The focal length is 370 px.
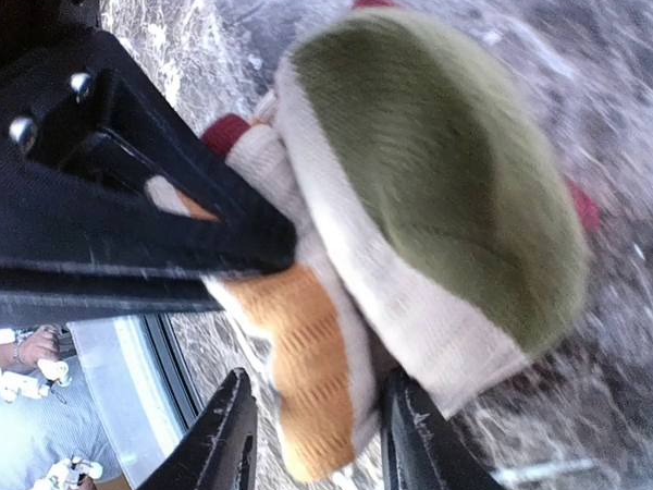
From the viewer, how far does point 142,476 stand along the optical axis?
0.368m

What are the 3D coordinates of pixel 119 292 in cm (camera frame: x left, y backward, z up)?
(4.3, -6.9, -1.0)

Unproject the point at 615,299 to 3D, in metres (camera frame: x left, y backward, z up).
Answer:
(-0.055, -0.056, -0.010)

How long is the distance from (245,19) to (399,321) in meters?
0.114

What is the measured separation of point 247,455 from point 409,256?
53 mm

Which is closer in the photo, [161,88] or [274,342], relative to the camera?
[274,342]

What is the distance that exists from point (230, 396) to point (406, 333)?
0.116ft

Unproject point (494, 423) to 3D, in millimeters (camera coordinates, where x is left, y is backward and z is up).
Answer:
(-40, -76, -42)

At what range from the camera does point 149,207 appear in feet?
0.212

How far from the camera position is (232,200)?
0.265 feet

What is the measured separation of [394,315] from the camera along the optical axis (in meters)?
0.070

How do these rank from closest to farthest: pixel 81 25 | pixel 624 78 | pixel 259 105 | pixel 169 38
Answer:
pixel 624 78
pixel 81 25
pixel 259 105
pixel 169 38

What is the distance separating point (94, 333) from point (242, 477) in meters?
0.394

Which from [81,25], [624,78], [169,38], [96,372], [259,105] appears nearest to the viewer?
[624,78]

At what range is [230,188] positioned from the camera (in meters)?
0.081

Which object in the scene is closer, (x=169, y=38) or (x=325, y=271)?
(x=325, y=271)

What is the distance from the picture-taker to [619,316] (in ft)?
0.181

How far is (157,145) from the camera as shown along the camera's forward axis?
0.081 metres

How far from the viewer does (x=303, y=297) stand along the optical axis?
0.245 feet

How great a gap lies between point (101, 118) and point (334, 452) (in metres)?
0.098

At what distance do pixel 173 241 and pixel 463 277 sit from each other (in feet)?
0.178

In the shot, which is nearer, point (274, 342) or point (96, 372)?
point (274, 342)

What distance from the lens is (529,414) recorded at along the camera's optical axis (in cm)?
6.9
